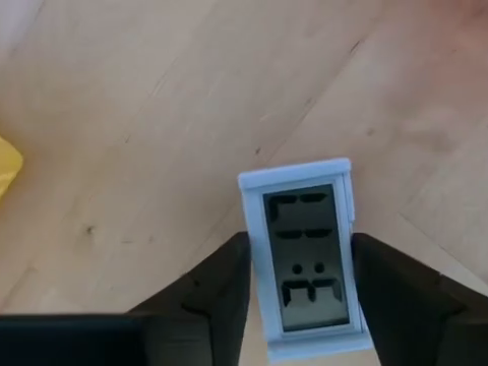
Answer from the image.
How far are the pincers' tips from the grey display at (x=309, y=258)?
It's 0.6 centimetres.
